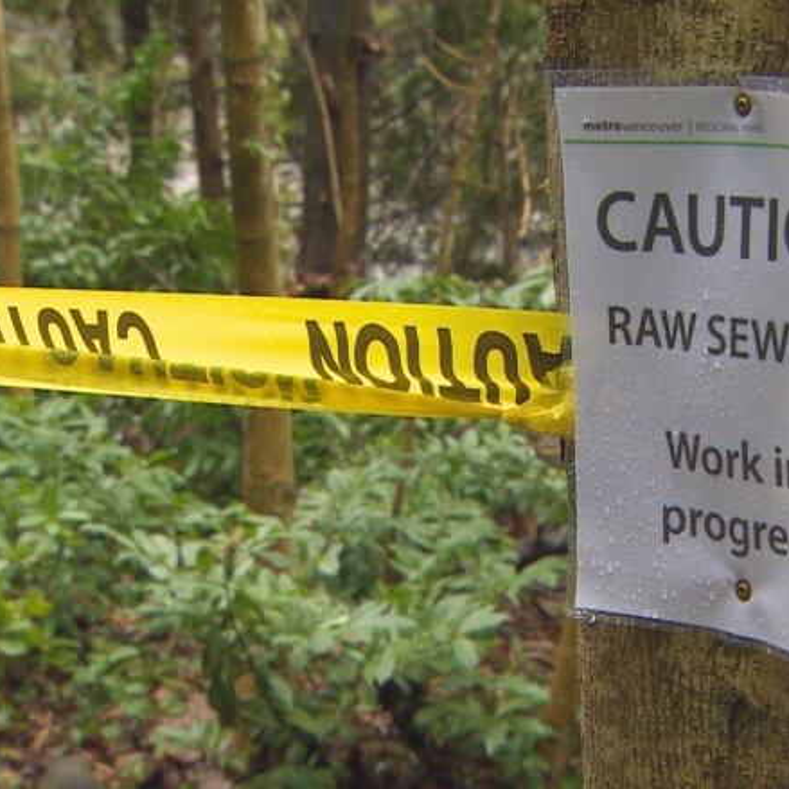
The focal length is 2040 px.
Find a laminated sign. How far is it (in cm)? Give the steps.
Position in the image: (734, 371)
Opposite edges: (691, 90), (782, 651)
Apparent size = √((782 − 691)² + (651 − 90)²) = 568 px
Real size ≈ 28.0 cm
Depth = focal length × real size / apparent size = 2040 × 28.0 / 568 = 100.6 cm
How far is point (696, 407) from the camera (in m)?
1.02
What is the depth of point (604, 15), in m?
1.02
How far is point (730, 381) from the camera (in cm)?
100.8
